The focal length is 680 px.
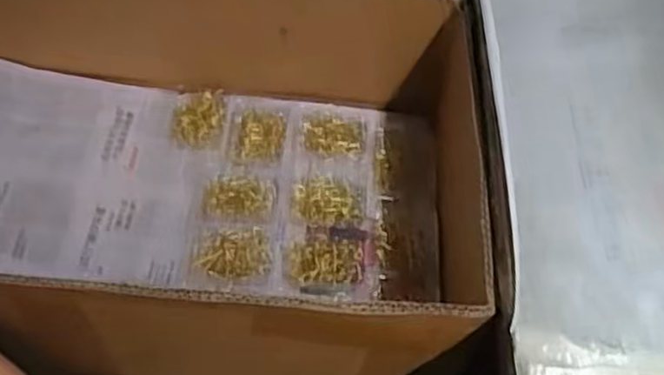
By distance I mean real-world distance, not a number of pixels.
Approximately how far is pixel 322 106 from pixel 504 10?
8.99 inches

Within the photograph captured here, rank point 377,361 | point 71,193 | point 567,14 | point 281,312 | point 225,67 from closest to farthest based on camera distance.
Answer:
point 281,312
point 377,361
point 567,14
point 71,193
point 225,67

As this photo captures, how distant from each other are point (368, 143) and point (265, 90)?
0.130 meters

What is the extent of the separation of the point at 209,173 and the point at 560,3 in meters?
0.360

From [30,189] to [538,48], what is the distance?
0.478 meters

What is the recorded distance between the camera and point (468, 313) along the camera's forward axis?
444 mm

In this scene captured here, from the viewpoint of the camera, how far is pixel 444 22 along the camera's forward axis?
63.8cm

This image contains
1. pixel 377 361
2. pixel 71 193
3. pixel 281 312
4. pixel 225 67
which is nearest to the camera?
pixel 281 312

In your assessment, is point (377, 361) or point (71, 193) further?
point (71, 193)

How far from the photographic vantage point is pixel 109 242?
61.8 centimetres

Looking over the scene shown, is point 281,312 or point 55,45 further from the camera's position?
point 55,45

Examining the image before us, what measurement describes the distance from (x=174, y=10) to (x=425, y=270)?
0.346 meters

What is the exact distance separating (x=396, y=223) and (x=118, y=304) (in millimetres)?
289

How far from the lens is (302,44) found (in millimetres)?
687

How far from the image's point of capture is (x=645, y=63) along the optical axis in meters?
0.555

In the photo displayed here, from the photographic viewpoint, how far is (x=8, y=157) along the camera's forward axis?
0.660m

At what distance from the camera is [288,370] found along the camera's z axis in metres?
0.542

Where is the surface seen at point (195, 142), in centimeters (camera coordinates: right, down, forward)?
(-14.0, -4.6, 69.4)

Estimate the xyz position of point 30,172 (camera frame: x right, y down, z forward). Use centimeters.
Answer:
(-29.2, -1.4, 65.3)

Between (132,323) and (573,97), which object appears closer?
(132,323)

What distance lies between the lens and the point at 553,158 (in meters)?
0.499

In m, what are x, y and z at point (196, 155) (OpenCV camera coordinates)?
(-0.137, -0.033, 0.686)

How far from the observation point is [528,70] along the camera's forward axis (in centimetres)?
54.3
